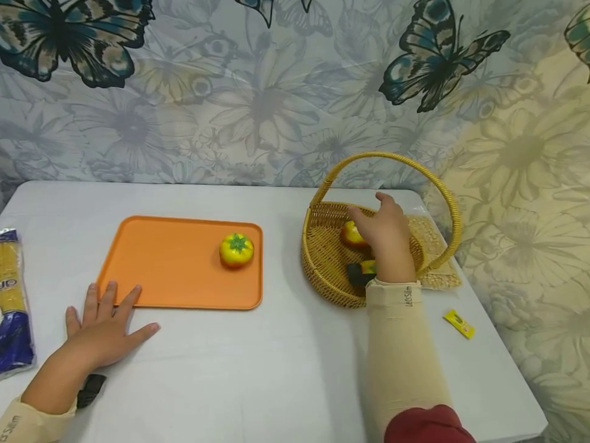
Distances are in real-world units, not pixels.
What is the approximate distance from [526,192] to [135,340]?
2.456 feet

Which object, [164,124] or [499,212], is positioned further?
[499,212]

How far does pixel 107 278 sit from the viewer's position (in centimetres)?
51.2

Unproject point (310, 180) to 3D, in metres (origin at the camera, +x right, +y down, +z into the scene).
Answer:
(0.040, -0.118, 0.758)

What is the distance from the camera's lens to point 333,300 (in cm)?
54.6

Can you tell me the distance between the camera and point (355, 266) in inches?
19.76

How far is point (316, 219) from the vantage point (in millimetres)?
683

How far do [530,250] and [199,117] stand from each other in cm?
70.5

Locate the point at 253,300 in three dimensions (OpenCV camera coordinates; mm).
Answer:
(-79, 168, 547)

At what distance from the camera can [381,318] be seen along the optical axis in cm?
41.7

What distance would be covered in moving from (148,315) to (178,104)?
16.94 inches

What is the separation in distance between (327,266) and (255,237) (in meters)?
0.172

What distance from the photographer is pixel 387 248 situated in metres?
0.433

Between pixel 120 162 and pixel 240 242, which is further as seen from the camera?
pixel 120 162

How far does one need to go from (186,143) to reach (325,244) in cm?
39.2

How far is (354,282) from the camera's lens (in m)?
0.508

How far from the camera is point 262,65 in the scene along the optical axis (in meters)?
0.474

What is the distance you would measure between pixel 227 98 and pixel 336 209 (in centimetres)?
34.6

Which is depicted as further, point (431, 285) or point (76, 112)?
point (431, 285)

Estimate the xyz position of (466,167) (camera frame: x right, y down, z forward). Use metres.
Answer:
(0.393, -0.138, 0.695)

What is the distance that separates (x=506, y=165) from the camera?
0.631 metres
